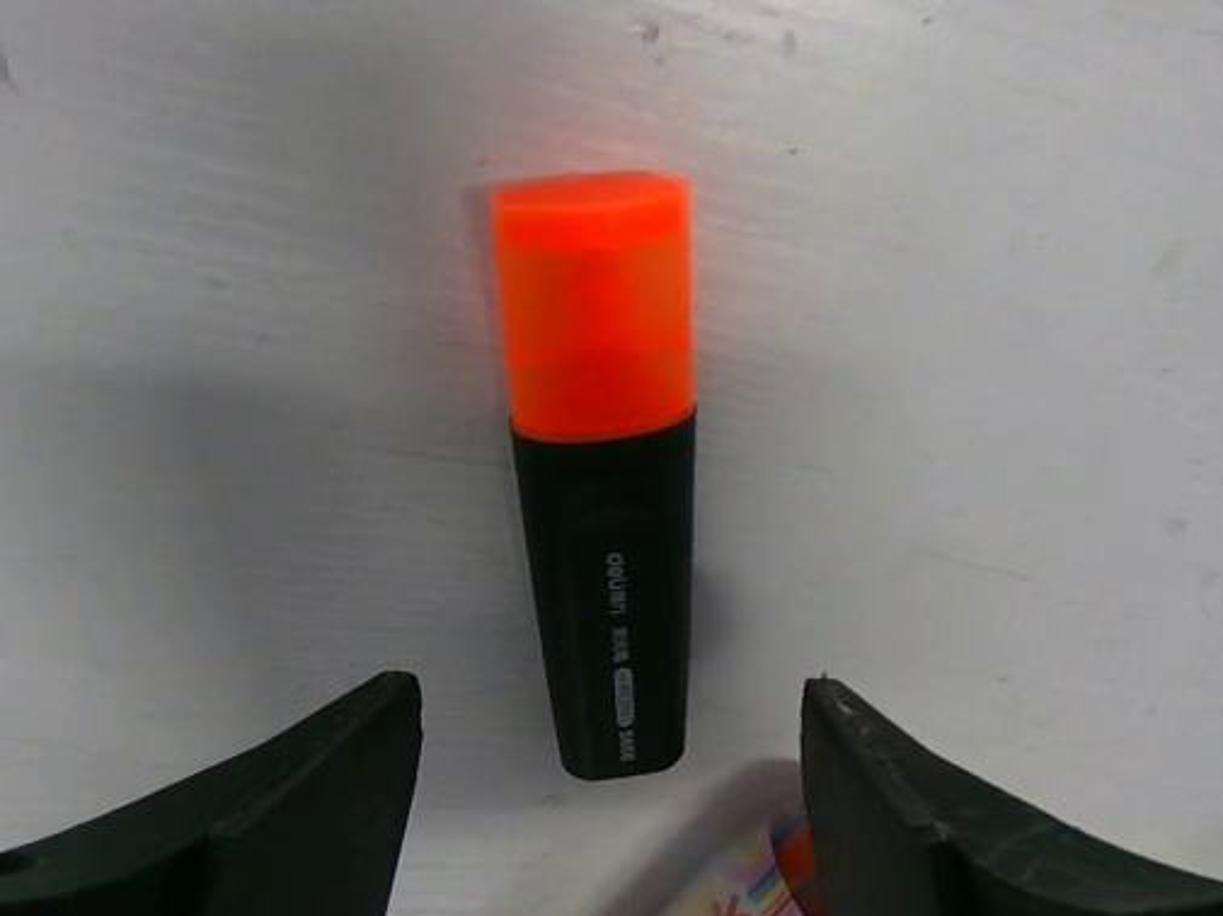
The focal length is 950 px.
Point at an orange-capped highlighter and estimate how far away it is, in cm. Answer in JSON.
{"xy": [592, 243], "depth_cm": 12.0}
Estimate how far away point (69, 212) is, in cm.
12.2
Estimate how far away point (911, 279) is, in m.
0.15
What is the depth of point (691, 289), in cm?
13.0
